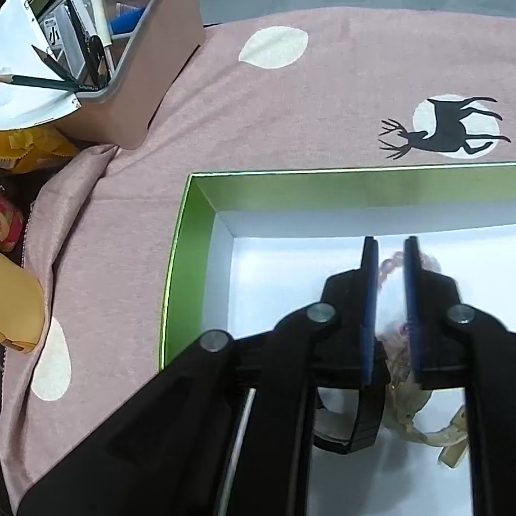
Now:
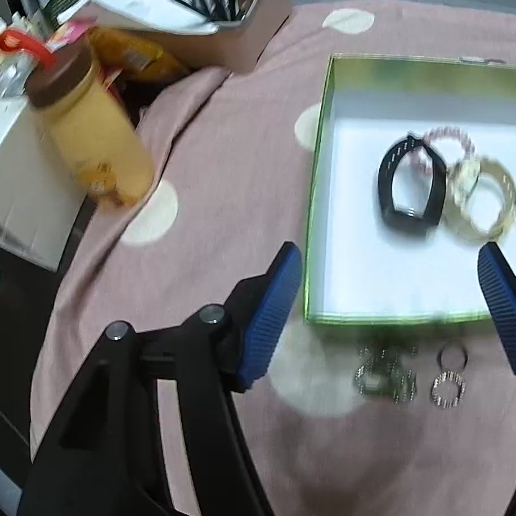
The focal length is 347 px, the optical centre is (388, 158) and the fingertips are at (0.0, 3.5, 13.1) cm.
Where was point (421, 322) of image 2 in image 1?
out of view
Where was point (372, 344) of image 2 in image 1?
out of view
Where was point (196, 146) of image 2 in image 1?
[79, 273]
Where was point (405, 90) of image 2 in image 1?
[332, 204]
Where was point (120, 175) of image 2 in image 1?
[6, 328]
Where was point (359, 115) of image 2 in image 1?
[269, 234]
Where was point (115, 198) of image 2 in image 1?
[13, 345]
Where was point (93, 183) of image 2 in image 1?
out of view
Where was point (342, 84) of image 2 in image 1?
[228, 204]
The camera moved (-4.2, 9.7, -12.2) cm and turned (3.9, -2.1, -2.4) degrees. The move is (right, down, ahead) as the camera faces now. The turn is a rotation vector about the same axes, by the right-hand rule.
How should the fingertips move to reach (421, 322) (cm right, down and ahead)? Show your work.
In image 1: out of view, so can't triangulate
Estimated depth: about 14.7 cm
Right of the camera: about 1.5 cm
Down from the camera: about 7.6 cm
From the fingertips = (right, down, depth) - fingertips = (1.5, 7.6, 14.7) - (0.0, 3.5, 13.1) = (1.5, 4.1, 1.6) cm
Between the fingers? no
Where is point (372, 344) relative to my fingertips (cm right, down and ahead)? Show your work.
In image 1: out of view, so can't triangulate
Estimated depth: about 19.8 cm
Right of the camera: about -1.0 cm
Down from the camera: about 11.9 cm
From the fingertips = (right, down, depth) - fingertips = (-1.0, 11.9, 19.8) - (0.0, 3.5, 13.1) = (-1.0, 8.4, 6.7) cm
Between the fingers? no
